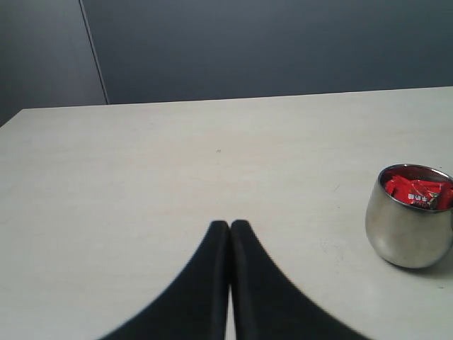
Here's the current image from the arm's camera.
How far apart are the jaw tips and the cup, in millimeters? Roughly is fine. Write numbers in words.
Answer:
two hundred fifty-two millimetres
